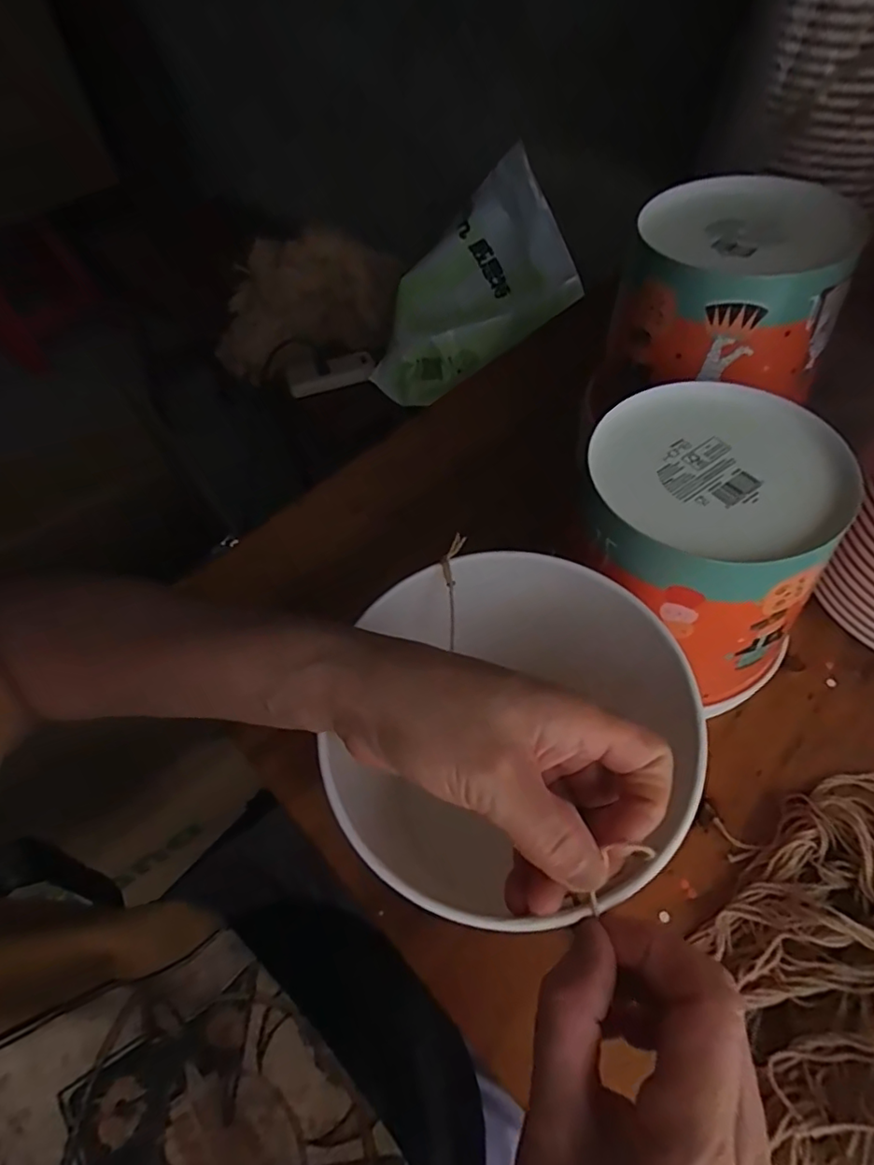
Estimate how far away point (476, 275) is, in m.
0.815
